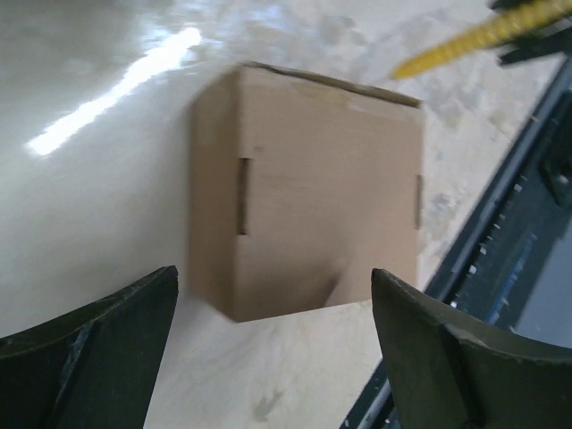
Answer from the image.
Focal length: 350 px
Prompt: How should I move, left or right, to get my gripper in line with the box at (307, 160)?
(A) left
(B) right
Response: (B) right

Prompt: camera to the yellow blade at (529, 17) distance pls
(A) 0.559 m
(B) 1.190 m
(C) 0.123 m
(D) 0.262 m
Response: (C) 0.123 m

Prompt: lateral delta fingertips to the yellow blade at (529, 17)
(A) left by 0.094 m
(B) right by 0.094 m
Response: (B) right by 0.094 m

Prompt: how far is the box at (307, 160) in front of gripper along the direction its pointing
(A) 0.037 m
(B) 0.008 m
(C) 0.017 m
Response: (A) 0.037 m

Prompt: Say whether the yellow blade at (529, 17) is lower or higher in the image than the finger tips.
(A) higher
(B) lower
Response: (A) higher

